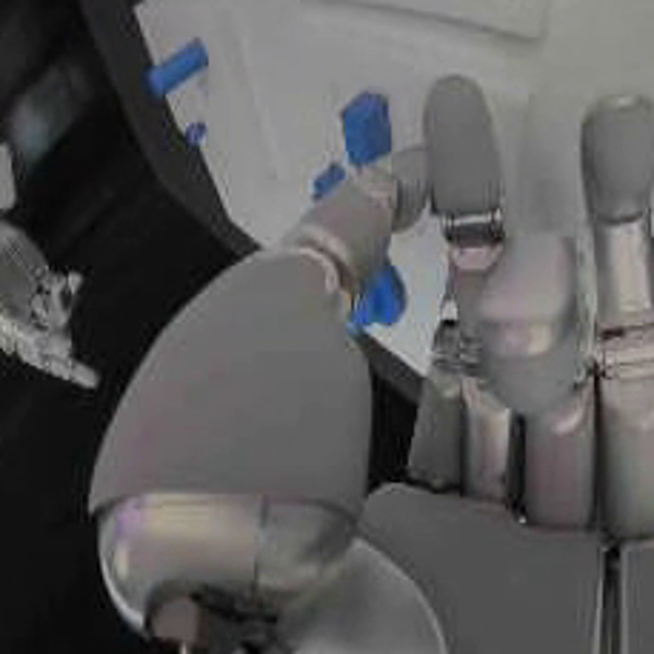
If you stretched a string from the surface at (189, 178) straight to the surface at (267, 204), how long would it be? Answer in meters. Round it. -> About 0.24 meters.
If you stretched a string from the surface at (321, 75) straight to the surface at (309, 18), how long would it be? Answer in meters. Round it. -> About 0.02 meters.
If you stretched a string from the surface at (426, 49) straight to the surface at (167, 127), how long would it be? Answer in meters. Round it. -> About 0.42 meters.
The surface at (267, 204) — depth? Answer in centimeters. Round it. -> About 31 centimeters.
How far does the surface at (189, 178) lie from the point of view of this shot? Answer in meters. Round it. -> About 0.49 meters.
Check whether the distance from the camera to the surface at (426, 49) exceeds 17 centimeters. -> No.
